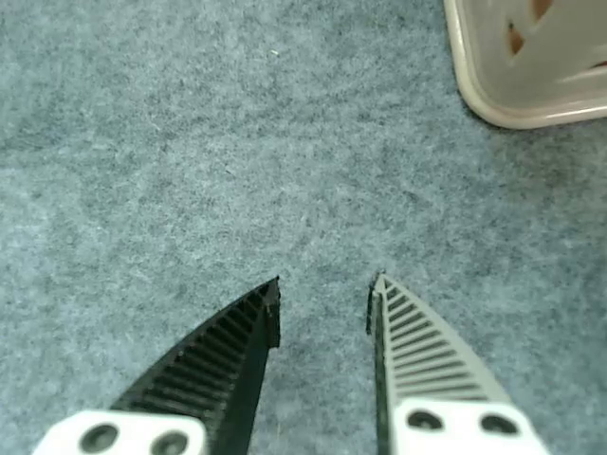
camera-to-pixel (570, 332) distance (m)	0.117
distance from camera to the basket at pixel (512, 86) (m)	0.110
lens-to-pixel (254, 210) distance (m)	0.133
distance from camera to pixel (101, 116) (m)	0.142
